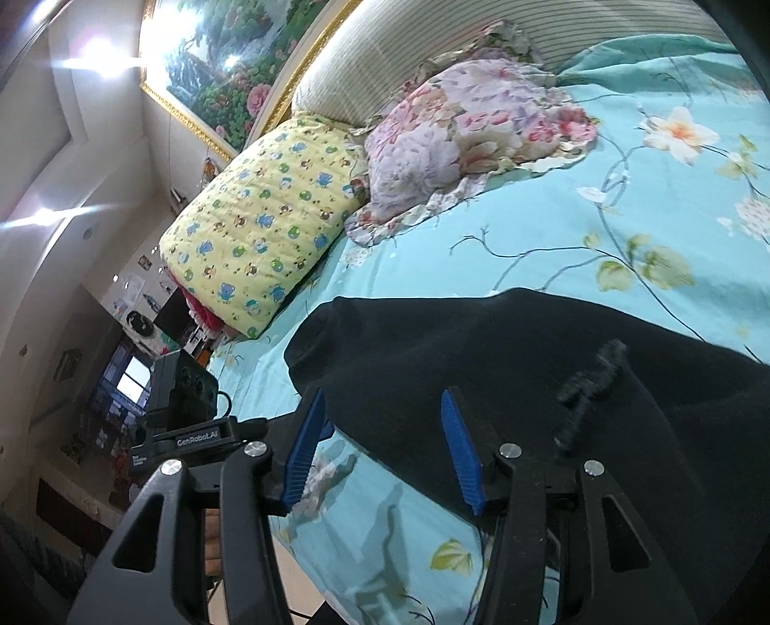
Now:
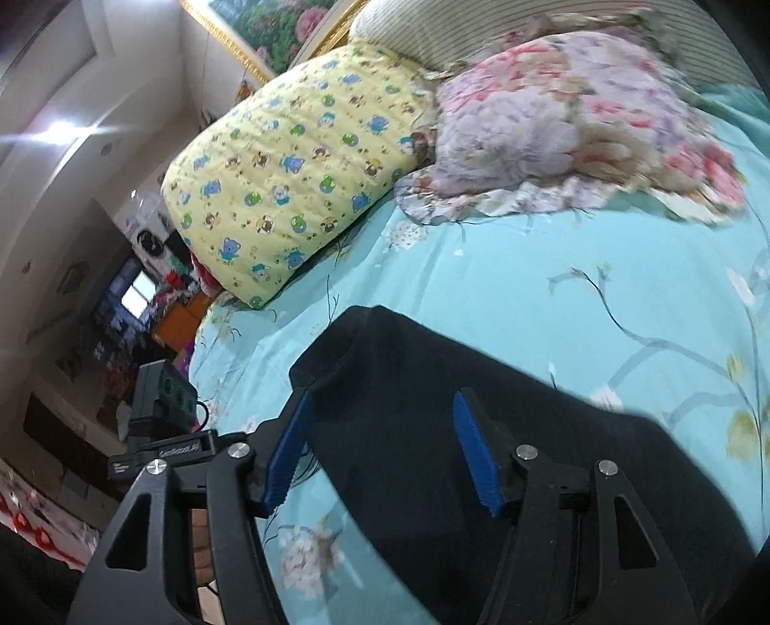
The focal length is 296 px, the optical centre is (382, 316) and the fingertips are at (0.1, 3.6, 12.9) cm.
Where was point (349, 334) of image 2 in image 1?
[321, 318]
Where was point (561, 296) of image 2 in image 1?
[457, 254]
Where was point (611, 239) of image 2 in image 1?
[491, 208]
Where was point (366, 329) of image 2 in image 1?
[333, 312]
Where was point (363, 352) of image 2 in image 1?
[332, 327]
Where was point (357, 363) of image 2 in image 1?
[330, 337]
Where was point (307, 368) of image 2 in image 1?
[294, 347]
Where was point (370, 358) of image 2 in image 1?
[339, 333]
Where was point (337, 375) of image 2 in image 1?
[316, 348]
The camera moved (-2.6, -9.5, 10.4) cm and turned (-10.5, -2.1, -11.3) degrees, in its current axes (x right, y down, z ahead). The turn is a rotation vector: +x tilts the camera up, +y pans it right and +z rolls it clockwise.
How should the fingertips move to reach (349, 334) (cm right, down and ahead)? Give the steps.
In image 1: (321, 318)
Lens distortion: small
Without the rotation = (321, 318) rotated by (10.5, 2.1, 11.3) degrees = (337, 253)
Parallax in y = 253 - 334 = -81 px
Pixels from centre = 253 - 316 = -63 px
Depth = (focal length × move down - pixels from centre × move ahead) / parallax = (296 × (-9.5) - (-63) × 10.4) / (-81) = (-2812 - (-655.2)) / (-81) = -2156.8 / (-81) = 26.6 cm
Right of the camera = (x - centre x) × depth / focal length = (349 - 382) × 26.6 / 296 = -3.0 cm
Down from the camera = (y - centre y) × depth / focal length = (334 - 316) × 26.6 / 296 = 1.6 cm
From the fingertips = (right, down, depth) - fingertips = (-3.0, 1.6, 26.6) - (0.1, 3.6, 12.9) = (-3.1, -2.0, 13.7) cm
Between the fingers? no
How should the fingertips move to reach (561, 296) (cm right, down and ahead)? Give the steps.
In image 1: (457, 254)
Lens distortion: significant, but it mostly cancels in the depth
Without the rotation = (457, 254) rotated by (10.5, 2.1, 11.3) degrees = (490, 212)
Parallax in y = 212 - 296 = -84 px
Pixels from centre = 212 - 316 = -104 px
Depth = (focal length × move down - pixels from centre × move ahead) / parallax = (296 × (-9.5) - (-104) × 10.4) / (-84) = (-2812 - (-1081.6)) / (-84) = -1730.4 / (-84) = 20.6 cm
Right of the camera ≈ 14.4 cm
Down from the camera ≈ -1.6 cm
From the fingertips = (right, down, depth) - fingertips = (14.4, -1.6, 20.6) - (0.1, 3.6, 12.9) = (14.3, -5.2, 7.7) cm
Between the fingers? no
